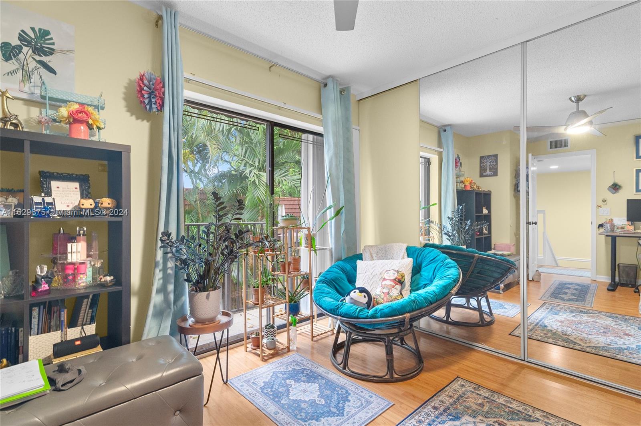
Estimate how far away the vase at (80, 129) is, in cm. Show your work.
Edge pixels: (68, 130), (89, 130)
Actual size ~ 10.8 cm
Size in pixels = 89 - 68 = 21 px
Focal length ~ 280 px
Depth = focal length * actual size / size in pixels = 280 * 10.8 / 21 = 144.0 cm
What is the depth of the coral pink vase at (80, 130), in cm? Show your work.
Edge pixels: (68, 130), (89, 130)
Actual size ~ 10.8 cm
Size in pixels = 89 - 68 = 21 px
Depth = focal length * actual size / size in pixels = 280 * 10.8 / 21 = 144.0 cm
